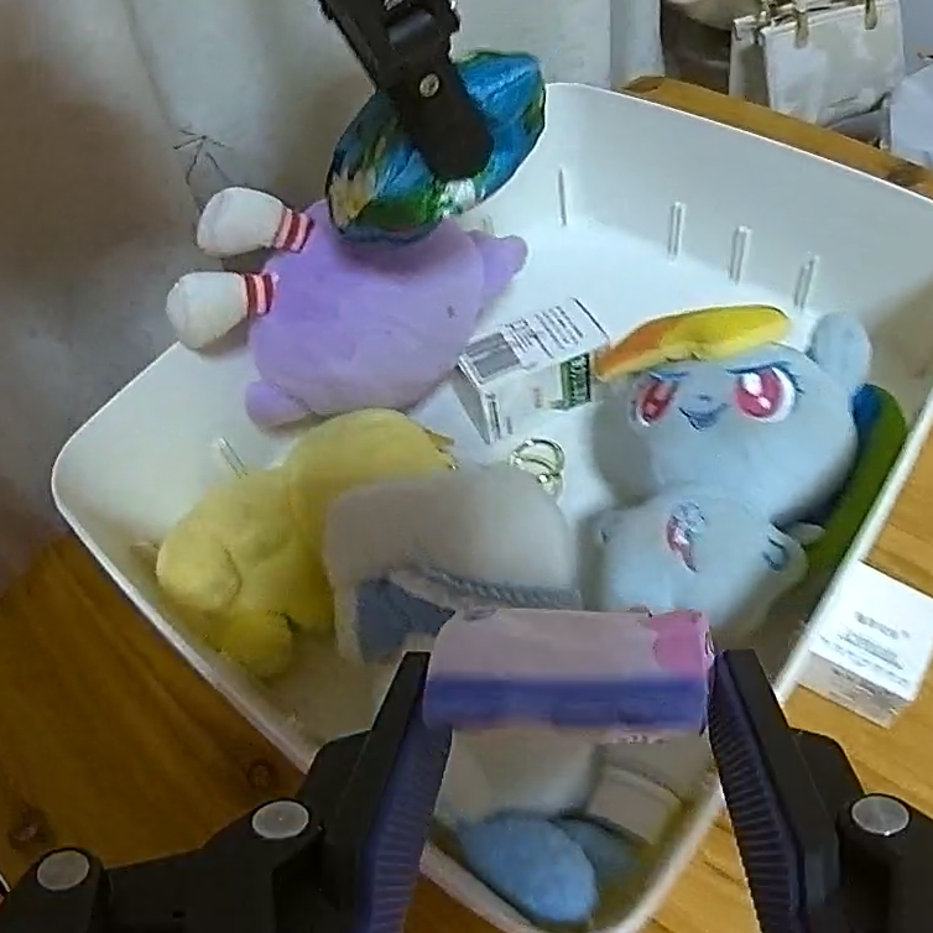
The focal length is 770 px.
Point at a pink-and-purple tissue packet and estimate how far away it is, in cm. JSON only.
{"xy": [572, 653], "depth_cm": 10.7}
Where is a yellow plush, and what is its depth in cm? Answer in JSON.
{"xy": [275, 542], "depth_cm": 24.3}
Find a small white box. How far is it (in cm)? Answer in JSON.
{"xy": [881, 641], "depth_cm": 23.3}
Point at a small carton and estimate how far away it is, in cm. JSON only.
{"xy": [535, 369], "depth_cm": 30.6}
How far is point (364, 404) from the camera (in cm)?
27.2
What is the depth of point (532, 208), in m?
0.39
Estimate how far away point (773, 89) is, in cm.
63.7
